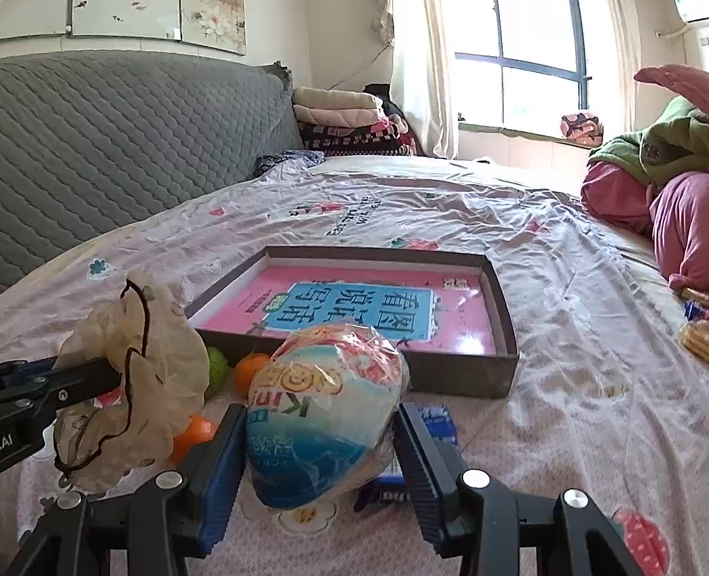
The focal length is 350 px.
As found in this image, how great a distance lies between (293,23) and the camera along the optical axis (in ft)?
7.110

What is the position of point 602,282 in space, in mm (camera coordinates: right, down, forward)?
(361, -17, 420)

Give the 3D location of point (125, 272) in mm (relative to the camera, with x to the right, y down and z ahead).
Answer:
(-372, -33, 489)

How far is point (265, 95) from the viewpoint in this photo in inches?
60.52

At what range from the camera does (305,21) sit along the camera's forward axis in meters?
2.360

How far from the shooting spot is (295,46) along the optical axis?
2246 millimetres

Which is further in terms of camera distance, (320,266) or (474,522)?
(320,266)

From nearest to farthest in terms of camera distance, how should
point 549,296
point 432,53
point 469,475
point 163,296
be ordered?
point 469,475
point 163,296
point 549,296
point 432,53

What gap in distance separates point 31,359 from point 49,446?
149 millimetres

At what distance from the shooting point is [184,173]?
102.4cm

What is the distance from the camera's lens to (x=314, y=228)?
0.636 m

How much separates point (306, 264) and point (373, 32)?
2777mm

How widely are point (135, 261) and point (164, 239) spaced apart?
9.9cm

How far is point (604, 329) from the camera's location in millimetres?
327

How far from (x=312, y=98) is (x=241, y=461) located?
2119mm

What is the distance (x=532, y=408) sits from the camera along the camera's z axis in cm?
22.1

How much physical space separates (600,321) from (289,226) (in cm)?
52.6

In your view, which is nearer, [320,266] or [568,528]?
[568,528]

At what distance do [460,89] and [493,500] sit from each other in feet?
12.043

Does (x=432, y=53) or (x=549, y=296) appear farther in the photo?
(x=432, y=53)

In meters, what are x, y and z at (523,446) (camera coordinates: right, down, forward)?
(0.113, 0.100, 0.194)

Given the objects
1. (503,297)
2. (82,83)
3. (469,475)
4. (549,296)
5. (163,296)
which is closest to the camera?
(469,475)

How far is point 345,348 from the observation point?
11.1 centimetres
